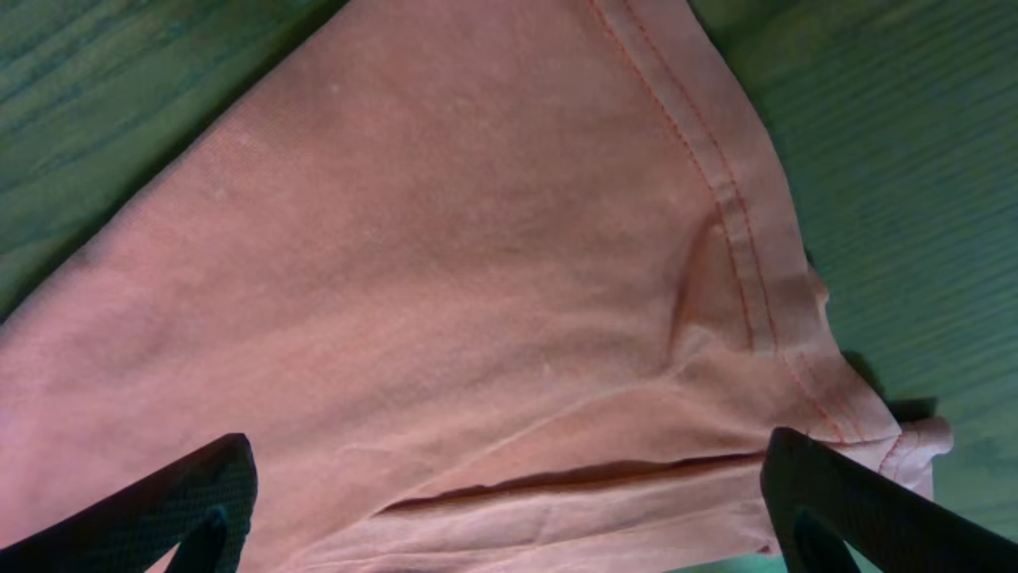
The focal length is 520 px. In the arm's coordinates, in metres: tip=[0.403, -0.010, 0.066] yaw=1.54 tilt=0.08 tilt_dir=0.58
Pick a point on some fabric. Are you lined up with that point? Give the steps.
Fabric: at (454, 279)
Spot straight below the gripper: (493, 278)
Error right in the image ~ -0.013 m
Error up in the image ~ 0.000 m
Image right, in the arm's axes = (cos(yaw), sin(yaw)) = (cos(1.54), sin(1.54)) = (0.031, 1.000)
Image up, in the arm's axes = (-sin(yaw), cos(yaw)) = (-1.000, 0.031)
Move = error right * image right + error up * image up = -0.013 * (0.031, 1.000) + 0.000 * (-1.000, 0.031) = (0.000, -0.013) m
Goal = tip + move = (0.403, -0.010) + (0.000, -0.013) = (0.403, -0.023) m
Distance to move = sqrt(0.000**2 + (-0.013)**2) = 0.013 m
Lined up (within 0.02 m)? 0.013 < 0.02, so yes
